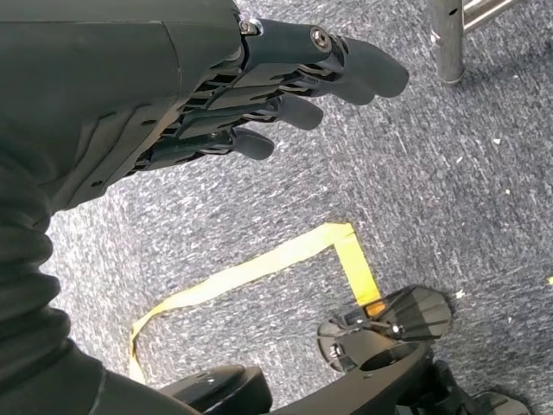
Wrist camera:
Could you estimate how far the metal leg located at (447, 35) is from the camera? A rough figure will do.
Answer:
~36 cm
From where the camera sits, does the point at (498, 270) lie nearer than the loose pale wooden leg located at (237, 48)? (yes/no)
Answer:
I'd need a view that shows the loose pale wooden leg, and this one doesn't.
